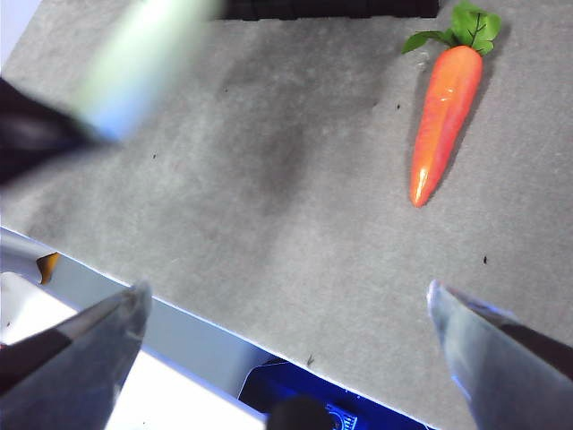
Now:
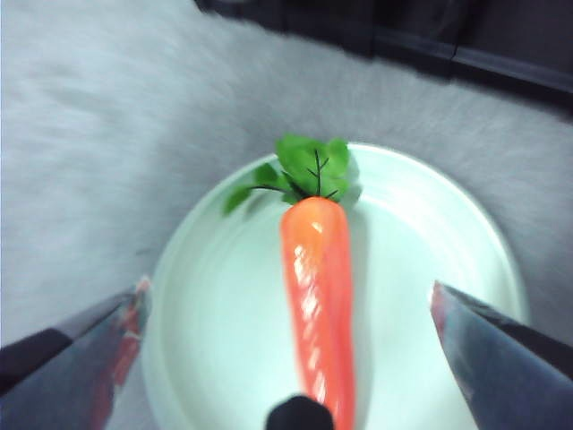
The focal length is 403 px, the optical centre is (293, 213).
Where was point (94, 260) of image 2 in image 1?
[130, 169]
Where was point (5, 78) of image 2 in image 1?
[52, 97]
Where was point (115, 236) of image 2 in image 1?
[138, 154]
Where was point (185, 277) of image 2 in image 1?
[179, 159]
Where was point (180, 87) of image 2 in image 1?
[156, 68]
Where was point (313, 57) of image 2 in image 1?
[226, 29]
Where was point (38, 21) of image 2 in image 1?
[62, 58]
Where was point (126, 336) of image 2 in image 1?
on the gripper
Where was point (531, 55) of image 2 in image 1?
out of view
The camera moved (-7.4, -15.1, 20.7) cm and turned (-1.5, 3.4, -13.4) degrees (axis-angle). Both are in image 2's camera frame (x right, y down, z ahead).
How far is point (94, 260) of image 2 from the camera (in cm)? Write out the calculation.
Same point in image 1: (130, 169)
Lens distortion: small
Corrected for the turn = (130, 169) rotated by (1.5, -3.4, 13.4) degrees = (117, 117)
Shift in y = 117 - 260 = -143 px
Pixels from centre = 117 - 213 = -96 px
Depth = (focal length · move down - pixels from centre · move ahead) / shift = (403 · (-15.1) - (-96) · 20.7) / (-143) = (-6085.3 - (-1987.2)) / (-143) = -4098.1 / (-143) = 28.7 cm
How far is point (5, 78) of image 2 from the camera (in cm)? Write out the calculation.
Same point in image 1: (52, 97)
Lens distortion: small
Corrected for the turn = (52, 97) rotated by (1.5, -3.4, 13.4) degrees = (53, 23)
Shift in y = 23 - 78 = -55 px
Pixels from centre = 23 - 213 = -190 px
Depth = (focal length · move down - pixels from centre · move ahead) / shift = (403 · (-15.1) - (-190) · 20.7) / (-55) = (-6085.3 - (-3933)) / (-55) = -2152.3 / (-55) = 39.1 cm
